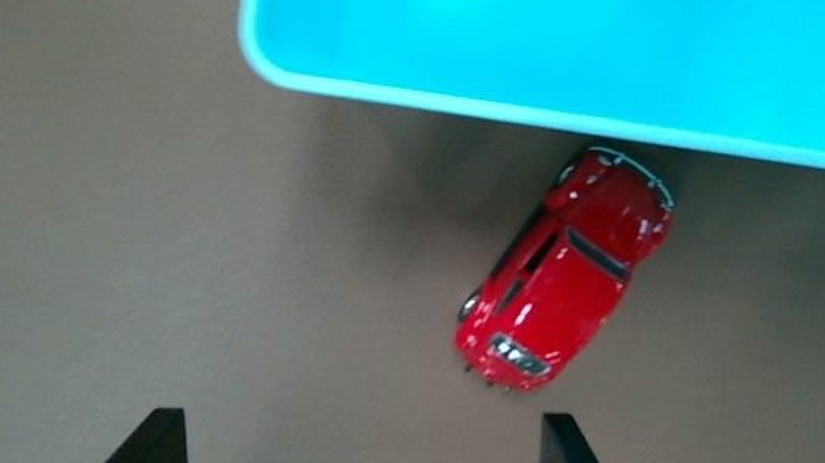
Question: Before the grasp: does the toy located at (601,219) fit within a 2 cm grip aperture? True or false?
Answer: false

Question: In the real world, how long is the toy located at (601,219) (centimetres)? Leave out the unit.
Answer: 11.0

